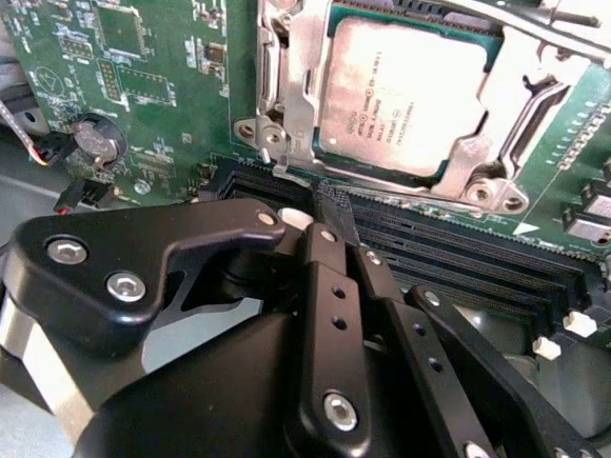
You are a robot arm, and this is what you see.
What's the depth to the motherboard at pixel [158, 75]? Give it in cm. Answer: It's 14.4 cm away.
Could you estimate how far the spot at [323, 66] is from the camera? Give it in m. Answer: Roughly 0.117 m from the viewpoint.
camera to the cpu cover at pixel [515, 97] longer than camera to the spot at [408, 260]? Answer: Nope
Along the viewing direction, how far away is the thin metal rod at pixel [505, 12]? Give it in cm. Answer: The camera is 9.6 cm from the thin metal rod at pixel [505, 12].
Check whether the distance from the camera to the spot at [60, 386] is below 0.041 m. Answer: Nope
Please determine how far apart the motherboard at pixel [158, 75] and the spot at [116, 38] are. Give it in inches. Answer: Around 0.7 in, point to point.
